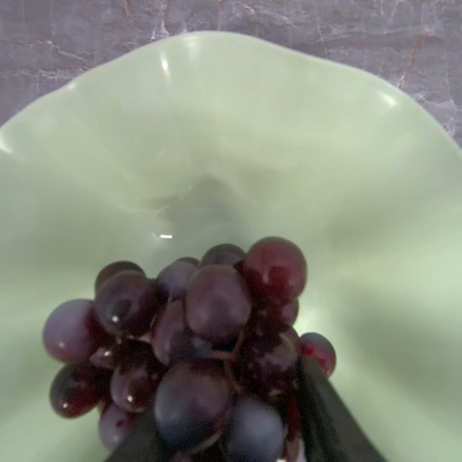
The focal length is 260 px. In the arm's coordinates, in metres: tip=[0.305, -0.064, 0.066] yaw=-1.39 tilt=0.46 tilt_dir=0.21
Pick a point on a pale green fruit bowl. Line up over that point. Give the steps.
Pale green fruit bowl: at (217, 138)
Going straight down, the gripper lands at: (236, 377)
Offset right in the image ≈ -0.006 m
Offset up in the image ≈ 0.081 m
Image right, in the arm's axes = (cos(yaw), sin(yaw)) = (cos(-1.39), sin(-1.39)) = (0.180, -0.984)
Image up, in the arm's axes = (-sin(yaw), cos(yaw)) = (0.984, 0.180)
Move = offset right * image right + offset up * image up = -0.006 * (0.180, -0.984) + 0.081 * (0.984, 0.180) = (0.079, 0.020) m
Target = tip + move = (0.305, -0.064) + (0.079, 0.020) = (0.384, -0.044) m
Distance to move = sqrt(0.079^2 + 0.020^2) = 0.081 m
Lined up before moving (within 0.02 m)? 0.081 >= 0.02, so no
